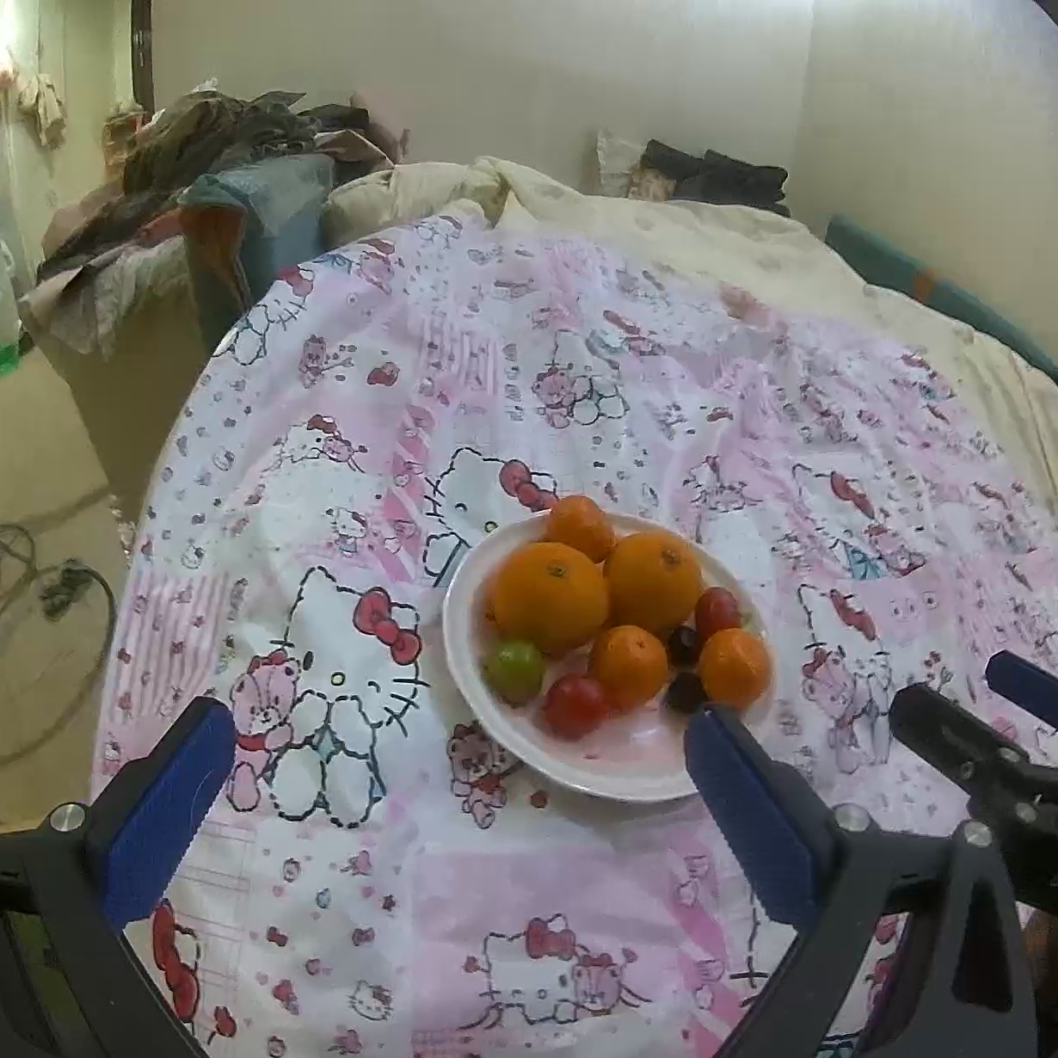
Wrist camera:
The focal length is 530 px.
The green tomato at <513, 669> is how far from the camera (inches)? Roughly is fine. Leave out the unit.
10
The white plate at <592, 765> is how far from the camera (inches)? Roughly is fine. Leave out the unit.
9
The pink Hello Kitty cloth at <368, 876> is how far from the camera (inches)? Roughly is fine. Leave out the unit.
8
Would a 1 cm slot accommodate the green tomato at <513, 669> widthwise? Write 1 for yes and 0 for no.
0
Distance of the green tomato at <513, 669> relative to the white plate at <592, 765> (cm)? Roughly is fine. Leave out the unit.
6
